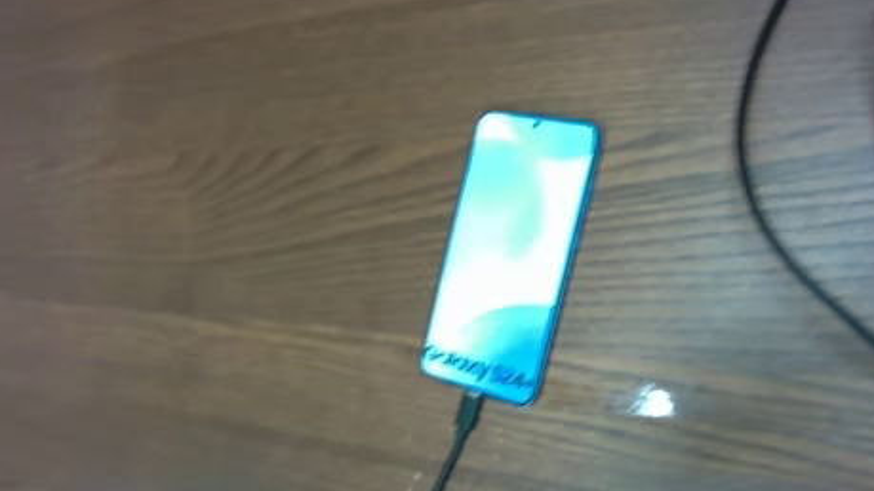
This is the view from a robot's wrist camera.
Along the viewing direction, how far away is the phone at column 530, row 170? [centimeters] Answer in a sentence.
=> The estimated depth of the phone at column 530, row 170 from the camera is 34.1 centimeters.
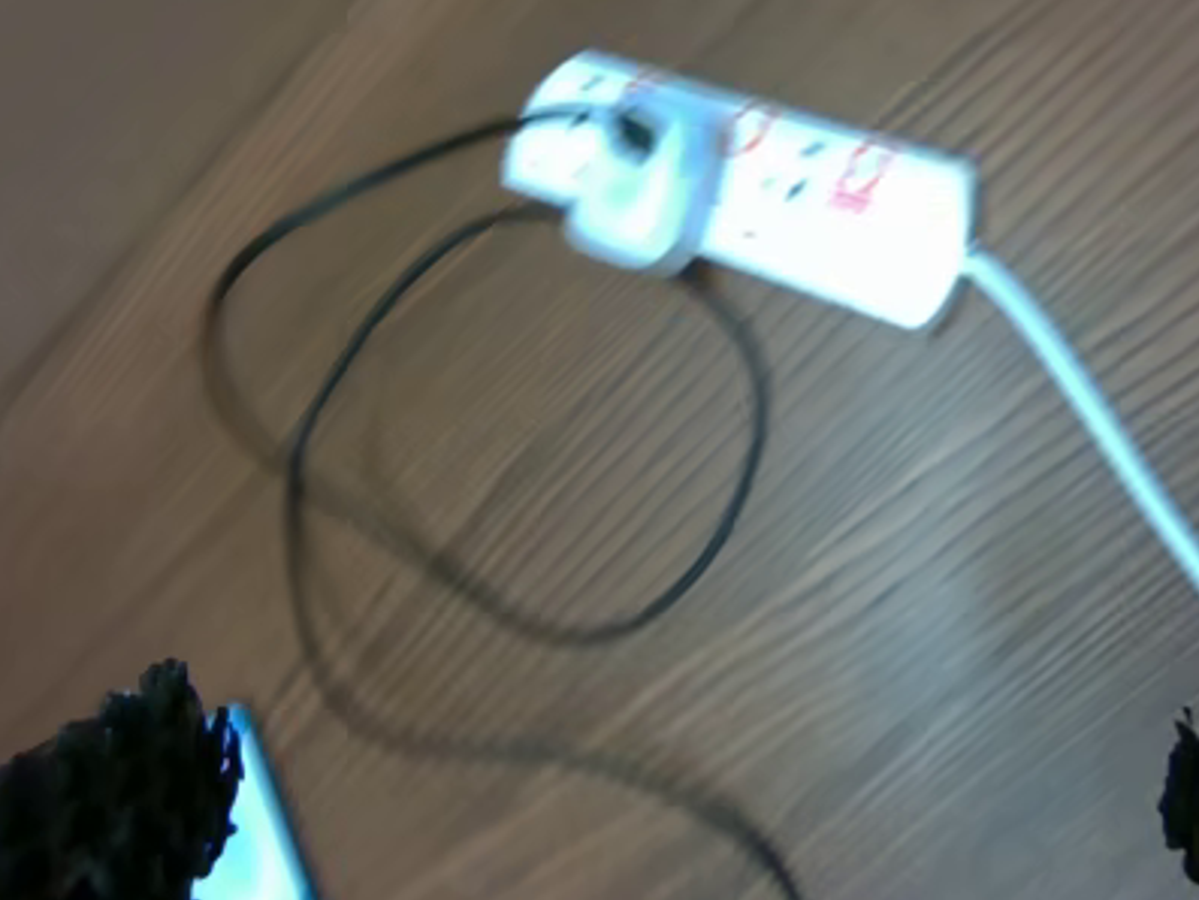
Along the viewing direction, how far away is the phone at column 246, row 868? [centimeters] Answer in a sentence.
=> The estimated depth of the phone at column 246, row 868 from the camera is 47.5 centimeters.
